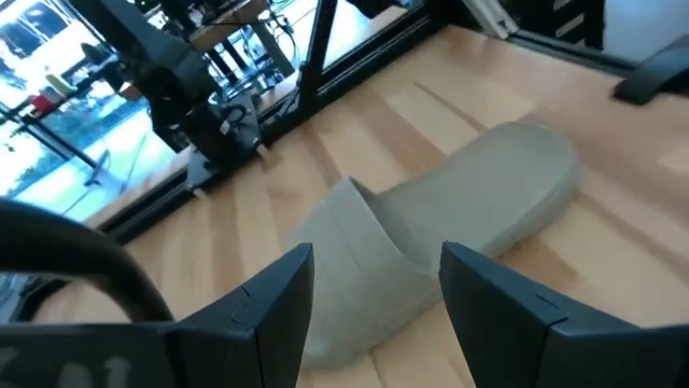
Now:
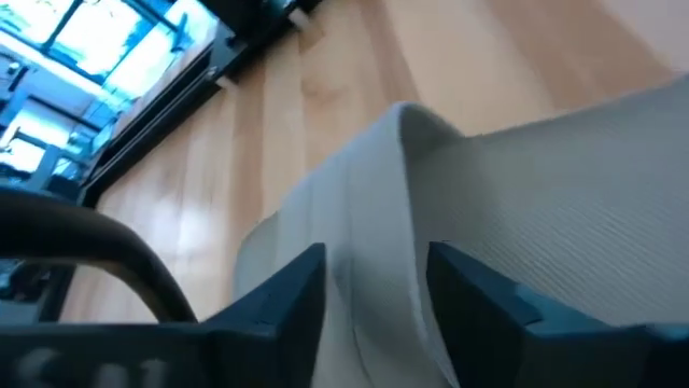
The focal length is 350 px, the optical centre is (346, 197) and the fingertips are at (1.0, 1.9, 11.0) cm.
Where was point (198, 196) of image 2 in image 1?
[178, 273]
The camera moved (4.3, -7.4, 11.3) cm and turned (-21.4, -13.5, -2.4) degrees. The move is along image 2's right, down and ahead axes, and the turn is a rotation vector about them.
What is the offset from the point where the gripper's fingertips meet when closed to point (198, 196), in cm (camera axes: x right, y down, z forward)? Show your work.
Same point in image 1: (178, 273)
Lens distortion: small
With the camera's turn undone = (178, 273) rotated by (21.4, 13.5, 2.4) degrees = (272, 134)
Parallax in x = 272 - 198 = 74 px
Pixels from centre = 272 - 346 = -74 px
Depth = (focal length × move right - pixels from centre × move ahead) / parallax = (350 × 4.3 - (-74) × 11.3) / 74 = (1505 - (-836.2)) / 74 = 2341.2 / 74 = 31.6 cm
Right of the camera = (x - centre x) × depth / focal length = (198 - 346) × 31.6 / 350 = -13.4 cm
Down from the camera = (y - centre y) × depth / focal length = (196 - 197) × 31.6 / 350 = -0.1 cm
Offset = (right, down, depth) - fingertips = (-13.4, -0.1, 31.6) - (1.0, 1.9, 11.0) = (-14.4, -2.0, 20.6) cm
Between the fingers? no
